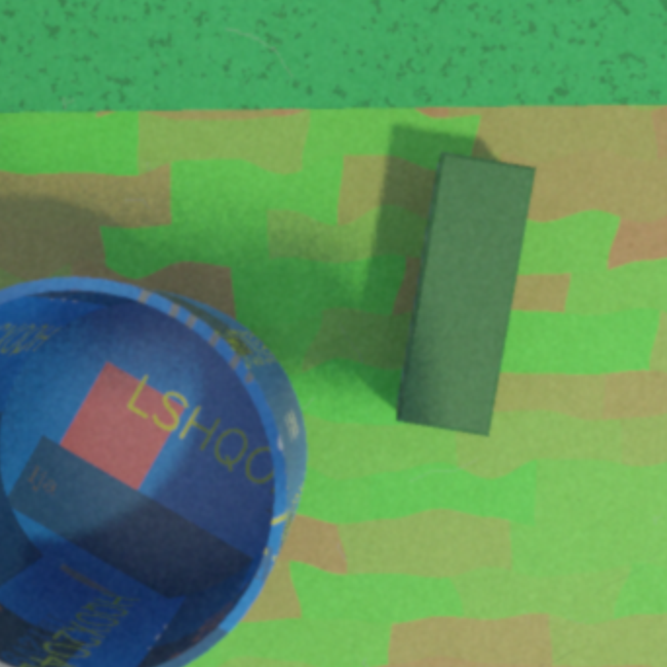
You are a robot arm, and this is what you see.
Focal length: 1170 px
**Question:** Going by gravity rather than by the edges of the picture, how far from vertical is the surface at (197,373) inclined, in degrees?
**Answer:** 90°.

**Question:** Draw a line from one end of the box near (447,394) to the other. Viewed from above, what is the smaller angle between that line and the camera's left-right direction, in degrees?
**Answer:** 81°.

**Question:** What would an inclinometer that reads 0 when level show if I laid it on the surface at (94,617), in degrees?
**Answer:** 89°.

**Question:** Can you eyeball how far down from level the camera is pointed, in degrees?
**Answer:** 87°.

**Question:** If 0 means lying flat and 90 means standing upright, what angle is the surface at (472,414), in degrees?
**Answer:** 0°.

